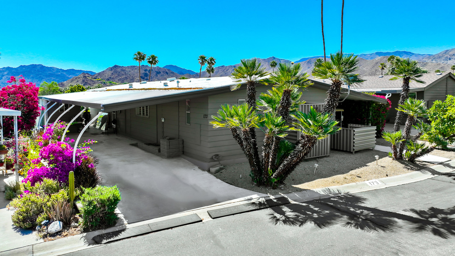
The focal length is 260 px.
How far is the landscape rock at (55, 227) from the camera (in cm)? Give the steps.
Opposite edges: (47, 230), (62, 223)
True size ≈ 29.2 cm
Size in pixels = √((62 − 47)² + (230 − 223)²) = 17 px
Distance from the camera = focal length × true size / size in pixels = 260 × 29.2 / 17 = 446.6 cm
